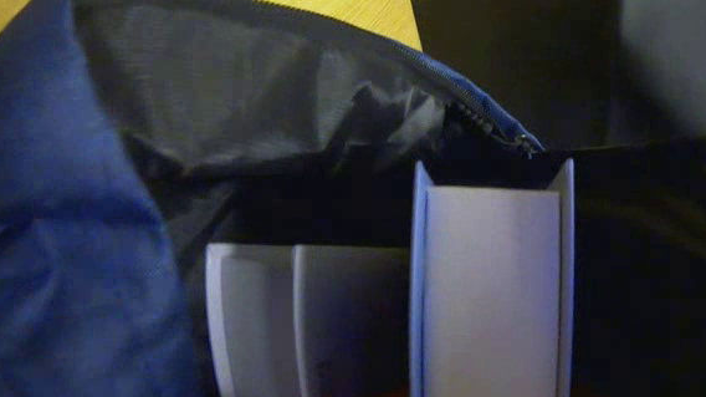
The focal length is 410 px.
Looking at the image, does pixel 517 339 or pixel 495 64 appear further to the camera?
pixel 495 64

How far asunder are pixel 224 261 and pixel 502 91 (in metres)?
0.345

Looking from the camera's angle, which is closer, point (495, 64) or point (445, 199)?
point (445, 199)

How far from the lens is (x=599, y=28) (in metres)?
0.257

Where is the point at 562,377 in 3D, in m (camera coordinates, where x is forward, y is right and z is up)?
(0.072, 0.044, -0.048)

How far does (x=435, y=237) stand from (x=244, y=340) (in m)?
0.078

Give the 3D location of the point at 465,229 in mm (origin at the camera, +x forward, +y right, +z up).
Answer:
(85, 25, -8)

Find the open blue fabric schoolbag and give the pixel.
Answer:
(37, 247)

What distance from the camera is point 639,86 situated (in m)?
0.284

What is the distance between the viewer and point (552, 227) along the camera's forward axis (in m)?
0.081

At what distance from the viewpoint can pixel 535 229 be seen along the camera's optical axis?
8.2 centimetres

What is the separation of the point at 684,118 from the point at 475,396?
0.396 meters

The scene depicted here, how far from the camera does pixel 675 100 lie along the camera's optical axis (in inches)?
10.80

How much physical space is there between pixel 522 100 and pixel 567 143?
80mm

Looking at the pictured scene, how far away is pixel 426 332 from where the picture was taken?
8.2 centimetres

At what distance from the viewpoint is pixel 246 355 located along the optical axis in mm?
119

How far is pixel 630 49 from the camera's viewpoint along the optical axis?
257 mm
